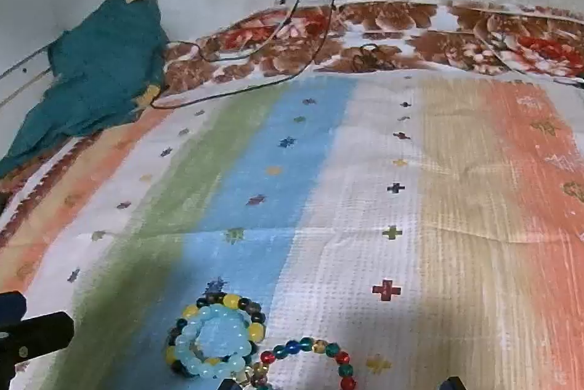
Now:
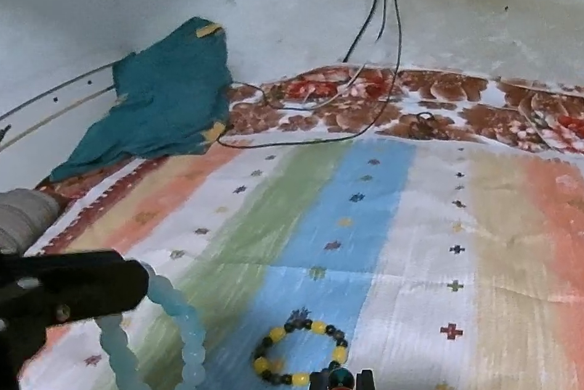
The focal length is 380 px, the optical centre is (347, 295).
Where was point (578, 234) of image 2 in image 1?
[545, 160]
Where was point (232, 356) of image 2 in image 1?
[146, 344]
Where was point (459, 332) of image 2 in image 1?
[397, 290]
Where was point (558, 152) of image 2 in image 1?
[520, 73]
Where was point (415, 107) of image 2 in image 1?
[359, 39]
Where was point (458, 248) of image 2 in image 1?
[397, 187]
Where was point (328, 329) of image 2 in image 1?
[241, 302]
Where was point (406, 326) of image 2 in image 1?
[332, 288]
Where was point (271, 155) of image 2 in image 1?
[202, 110]
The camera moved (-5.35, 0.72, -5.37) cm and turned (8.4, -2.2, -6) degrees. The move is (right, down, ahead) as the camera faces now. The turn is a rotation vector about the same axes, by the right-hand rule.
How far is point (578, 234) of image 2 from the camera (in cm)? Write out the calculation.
Same point in image 1: (545, 160)
Lens distortion: too large to triangulate
Depth ≈ 41.7 cm
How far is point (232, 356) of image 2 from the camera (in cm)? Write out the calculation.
Same point in image 1: (146, 344)
Lens distortion: too large to triangulate
Depth ≈ 32.0 cm
